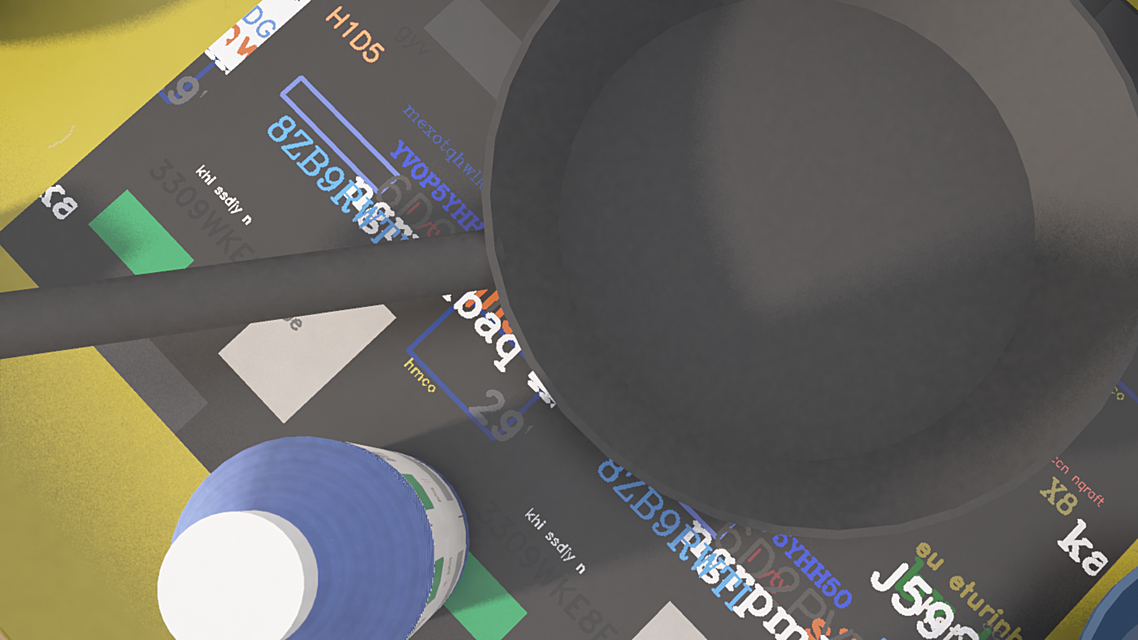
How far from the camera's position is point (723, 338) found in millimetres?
408

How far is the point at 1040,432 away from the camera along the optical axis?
0.370m

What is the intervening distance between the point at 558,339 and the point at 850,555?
0.137 meters

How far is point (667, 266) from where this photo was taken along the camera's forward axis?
412mm

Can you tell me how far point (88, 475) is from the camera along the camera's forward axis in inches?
15.88

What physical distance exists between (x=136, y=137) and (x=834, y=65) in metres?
0.279

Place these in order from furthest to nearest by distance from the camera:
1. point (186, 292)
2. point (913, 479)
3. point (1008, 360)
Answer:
point (1008, 360)
point (913, 479)
point (186, 292)

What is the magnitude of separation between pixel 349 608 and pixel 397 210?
203 mm

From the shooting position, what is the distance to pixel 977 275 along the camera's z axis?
41.3 centimetres

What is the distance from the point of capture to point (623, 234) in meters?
0.414

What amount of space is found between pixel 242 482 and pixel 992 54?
1.060ft

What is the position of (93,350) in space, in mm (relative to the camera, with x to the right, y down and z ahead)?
(-183, 12, 411)

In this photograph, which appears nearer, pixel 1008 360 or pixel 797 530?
pixel 797 530

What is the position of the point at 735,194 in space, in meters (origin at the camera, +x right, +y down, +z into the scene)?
(0.065, -0.049, 0.417)

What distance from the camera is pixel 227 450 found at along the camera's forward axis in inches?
15.94

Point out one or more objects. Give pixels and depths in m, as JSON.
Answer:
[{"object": "pan", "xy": [765, 250], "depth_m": 0.414}]

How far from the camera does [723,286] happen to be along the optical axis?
411 millimetres

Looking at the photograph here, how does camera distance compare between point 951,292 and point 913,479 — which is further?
point 951,292
